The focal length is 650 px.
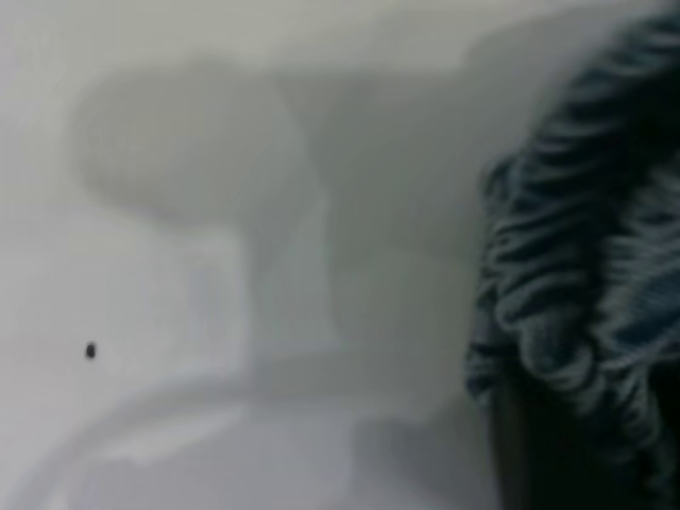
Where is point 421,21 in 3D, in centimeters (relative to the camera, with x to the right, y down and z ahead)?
(2.2, -7.1, 19.2)

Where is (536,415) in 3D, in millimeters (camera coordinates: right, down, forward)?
(30, 24, 104)

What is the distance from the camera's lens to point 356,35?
0.620ft

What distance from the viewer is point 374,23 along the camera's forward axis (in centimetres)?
19.0

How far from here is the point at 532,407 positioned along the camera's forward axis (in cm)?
10.7

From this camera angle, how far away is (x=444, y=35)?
0.193 m

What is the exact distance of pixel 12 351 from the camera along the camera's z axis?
170mm

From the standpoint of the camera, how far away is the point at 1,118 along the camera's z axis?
0.173 m

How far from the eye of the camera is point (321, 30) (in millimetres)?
188

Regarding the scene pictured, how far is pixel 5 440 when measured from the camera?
0.553 feet

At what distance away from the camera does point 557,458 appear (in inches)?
3.66

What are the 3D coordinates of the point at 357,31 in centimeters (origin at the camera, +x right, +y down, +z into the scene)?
(0.3, -6.7, 18.9)

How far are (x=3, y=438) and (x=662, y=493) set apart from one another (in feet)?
0.500

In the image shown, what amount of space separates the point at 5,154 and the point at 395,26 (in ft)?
0.371
